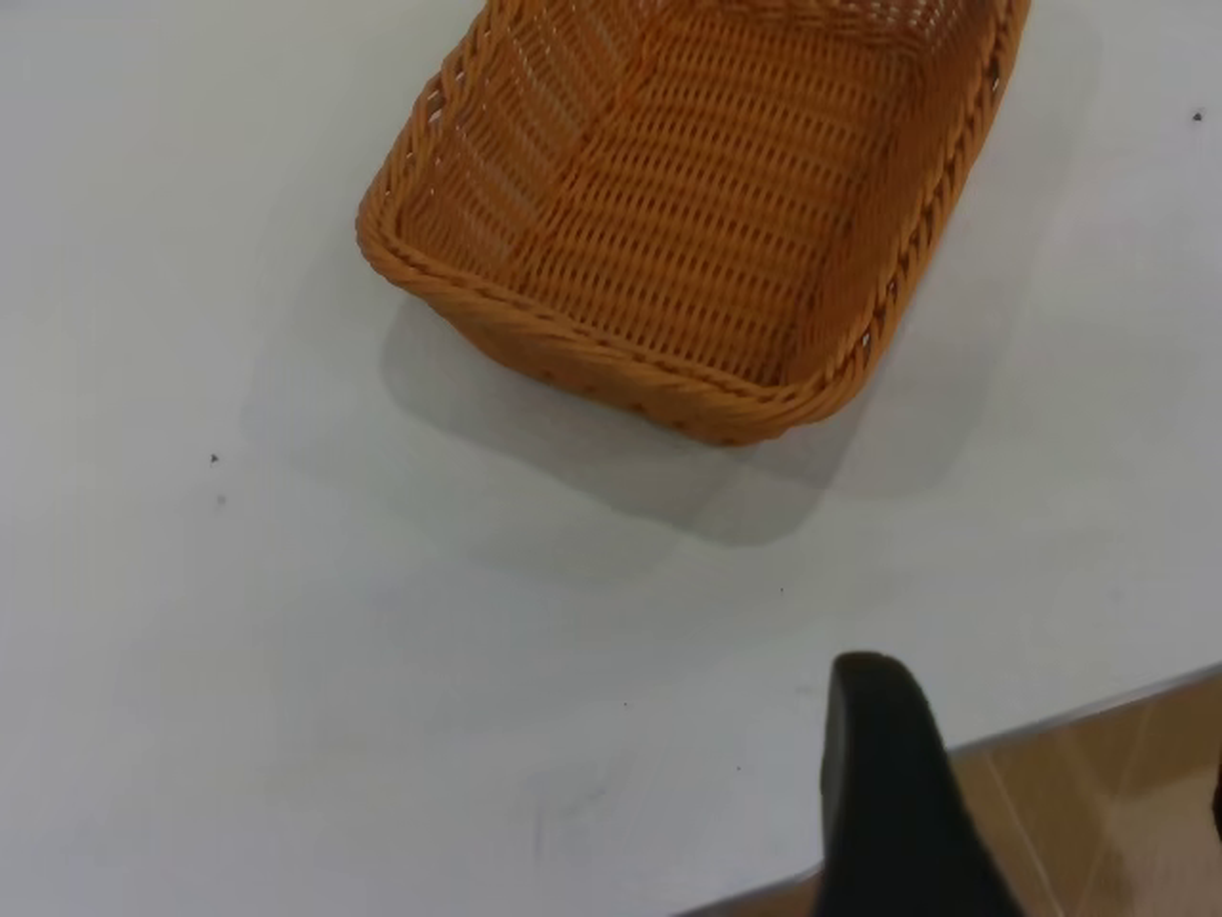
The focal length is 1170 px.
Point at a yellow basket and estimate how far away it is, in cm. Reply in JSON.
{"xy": [697, 213], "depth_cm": 53.9}
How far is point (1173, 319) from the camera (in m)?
0.52
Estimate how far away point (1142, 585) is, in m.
0.46
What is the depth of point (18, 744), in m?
0.45
